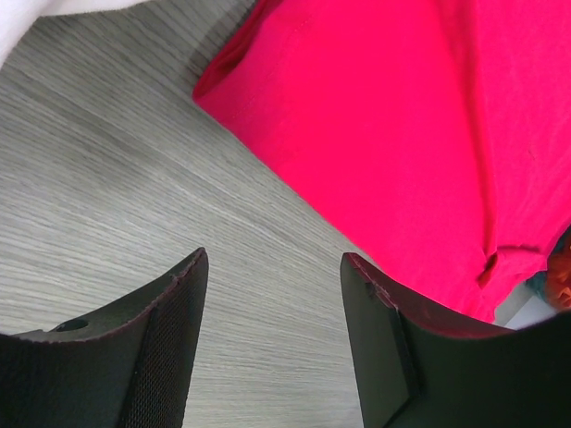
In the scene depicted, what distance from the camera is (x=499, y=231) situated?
0.429m

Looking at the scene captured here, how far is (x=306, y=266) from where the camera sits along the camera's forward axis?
26.6 cm

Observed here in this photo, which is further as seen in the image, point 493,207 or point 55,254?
point 493,207

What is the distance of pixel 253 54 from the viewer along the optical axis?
0.525ft

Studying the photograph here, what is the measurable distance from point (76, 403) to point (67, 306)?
0.143m

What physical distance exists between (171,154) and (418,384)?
138 millimetres

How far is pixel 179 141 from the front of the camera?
0.165 meters

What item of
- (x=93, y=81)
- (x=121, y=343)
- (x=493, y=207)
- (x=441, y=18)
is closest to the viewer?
(x=121, y=343)

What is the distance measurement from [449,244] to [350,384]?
0.205m

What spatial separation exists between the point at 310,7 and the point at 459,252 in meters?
0.319

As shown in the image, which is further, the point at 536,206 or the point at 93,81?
the point at 536,206

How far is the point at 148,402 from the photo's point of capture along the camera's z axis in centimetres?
8.1

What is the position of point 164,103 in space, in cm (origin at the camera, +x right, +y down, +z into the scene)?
(-5.1, -4.7, 15.2)

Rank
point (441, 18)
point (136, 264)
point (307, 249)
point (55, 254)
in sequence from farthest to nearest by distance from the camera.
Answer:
point (307, 249) → point (441, 18) → point (136, 264) → point (55, 254)

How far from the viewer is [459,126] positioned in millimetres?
273

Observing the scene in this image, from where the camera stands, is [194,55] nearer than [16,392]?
No

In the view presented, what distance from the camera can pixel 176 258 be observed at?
0.198 meters

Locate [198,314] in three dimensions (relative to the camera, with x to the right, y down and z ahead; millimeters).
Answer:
(-32, 37, 132)

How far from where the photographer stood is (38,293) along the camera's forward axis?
16.6 cm

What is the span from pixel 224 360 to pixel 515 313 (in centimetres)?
68.7

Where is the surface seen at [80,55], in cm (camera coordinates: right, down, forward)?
(-7.3, -5.7, 12.8)

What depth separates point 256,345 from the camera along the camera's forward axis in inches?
11.15

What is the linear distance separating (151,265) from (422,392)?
0.515 feet
